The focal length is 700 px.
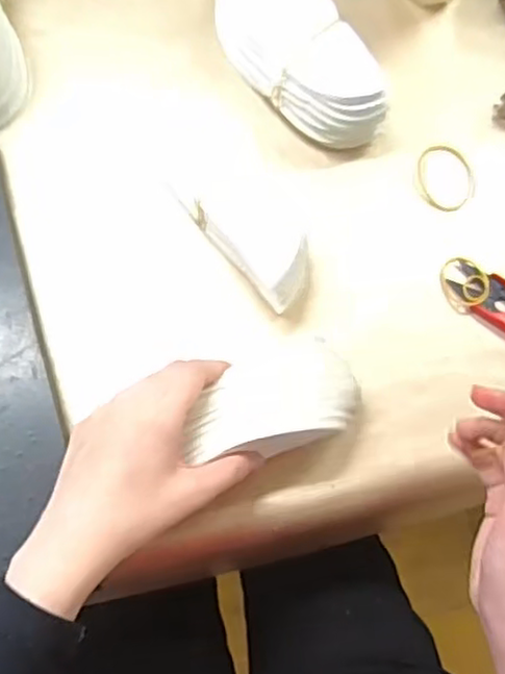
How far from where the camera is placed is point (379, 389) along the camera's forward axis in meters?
0.463

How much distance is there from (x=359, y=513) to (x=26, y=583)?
213 millimetres

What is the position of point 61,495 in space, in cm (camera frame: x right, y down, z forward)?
(-10.3, 8.7, 37.2)

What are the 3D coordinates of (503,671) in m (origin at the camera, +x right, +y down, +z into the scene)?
(0.146, 0.194, 0.373)

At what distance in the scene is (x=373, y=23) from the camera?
0.542 meters

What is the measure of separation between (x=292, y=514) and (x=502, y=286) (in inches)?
8.10

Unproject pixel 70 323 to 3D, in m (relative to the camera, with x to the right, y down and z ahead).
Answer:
(-0.120, -0.004, 0.480)

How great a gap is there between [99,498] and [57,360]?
0.139m

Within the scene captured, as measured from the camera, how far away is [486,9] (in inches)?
21.53

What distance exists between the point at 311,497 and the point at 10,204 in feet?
0.915

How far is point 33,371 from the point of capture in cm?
43.7

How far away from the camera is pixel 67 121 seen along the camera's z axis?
1.700ft

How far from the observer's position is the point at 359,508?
446mm

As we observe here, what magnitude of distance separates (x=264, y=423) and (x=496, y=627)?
0.177 m

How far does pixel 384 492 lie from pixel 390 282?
0.139 meters

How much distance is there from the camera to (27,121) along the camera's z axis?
51.4cm

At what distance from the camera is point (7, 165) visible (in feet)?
1.659

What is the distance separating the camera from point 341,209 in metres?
0.498
